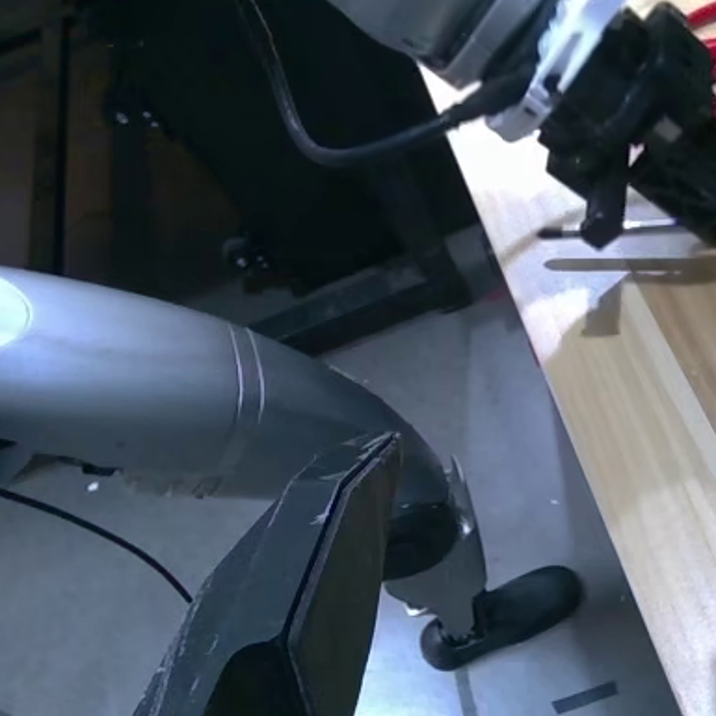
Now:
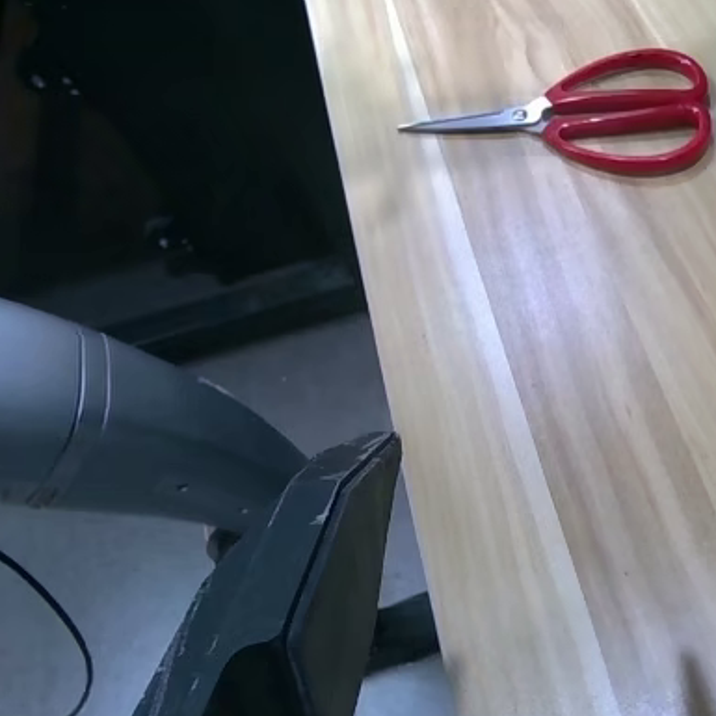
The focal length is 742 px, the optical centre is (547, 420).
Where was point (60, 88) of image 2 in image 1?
[142, 122]
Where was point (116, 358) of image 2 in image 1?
[262, 350]
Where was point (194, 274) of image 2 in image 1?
[270, 289]
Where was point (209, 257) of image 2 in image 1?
[284, 271]
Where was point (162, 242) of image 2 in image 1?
[240, 261]
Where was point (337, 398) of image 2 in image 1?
[420, 395]
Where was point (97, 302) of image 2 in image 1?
hidden
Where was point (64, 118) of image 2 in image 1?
[132, 156]
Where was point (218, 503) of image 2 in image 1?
hidden
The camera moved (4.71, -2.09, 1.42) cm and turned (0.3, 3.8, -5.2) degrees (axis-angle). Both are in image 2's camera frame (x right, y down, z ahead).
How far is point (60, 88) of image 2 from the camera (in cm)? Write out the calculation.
Match in image 1: (142, 122)
Lens distortion: small
Without the rotation = (142, 122) rotated by (-0.3, -3.8, 5.2) degrees = (107, 76)
Parallax in x = 107 - 60 = 47 px
Pixels from centre = 107 - 547 = -440 px
Depth = (focal length * move right - pixels from centre * move ahead) / parallax = (742 * 4.71 - (-440) * 1.42) / 47 = (3494.82 - (-624.8)) / 47 = 4119.62 / 47 = 87.7 cm
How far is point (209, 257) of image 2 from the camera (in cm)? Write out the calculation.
Match in image 1: (284, 271)
Lens distortion: small
Without the rotation = (284, 271) rotated by (-0.3, -3.8, 5.2) degrees = (243, 245)
Parallax in x = 243 - 209 = 34 px
Pixels from centre = 243 - 547 = -304 px
Depth = (focal length * move right - pixels from centre * move ahead) / parallax = (742 * 4.71 - (-304) * 1.42) / 34 = (3494.82 - (-431.68)) / 34 = 3926.5 / 34 = 115.5 cm
